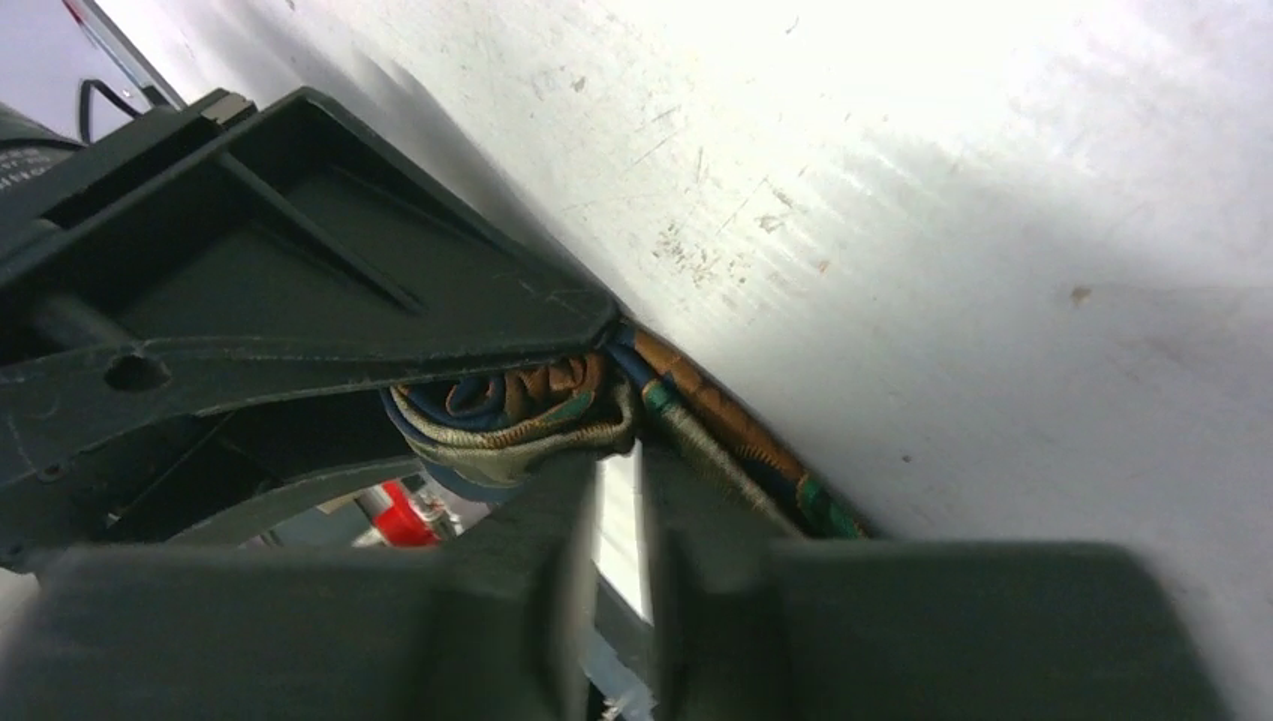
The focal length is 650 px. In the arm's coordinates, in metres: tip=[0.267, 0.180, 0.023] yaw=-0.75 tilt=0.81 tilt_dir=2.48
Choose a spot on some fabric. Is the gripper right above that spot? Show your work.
Fabric: pixel (484, 424)
Where the gripper would land: (649, 413)
Offset right in the image ≈ -0.013 m
Offset up in the image ≈ 0.019 m
Image right, in the arm's axes = (cos(yaw), sin(yaw)) = (cos(-0.75), sin(-0.75)) = (0.732, -0.682)
Image up, in the arm's axes = (-sin(yaw), cos(yaw)) = (0.682, 0.732)
Move = offset right × image right + offset up × image up = -0.013 × (0.732, -0.682) + 0.019 × (0.682, 0.732) = (0.003, 0.023) m
Goal = tip + move = (0.267, 0.180) + (0.003, 0.023) = (0.270, 0.203) m
Distance to move = √(0.003² + 0.023²) = 0.023 m
Lined up (within 0.02 m)? 0.023 ≥ 0.02, so no
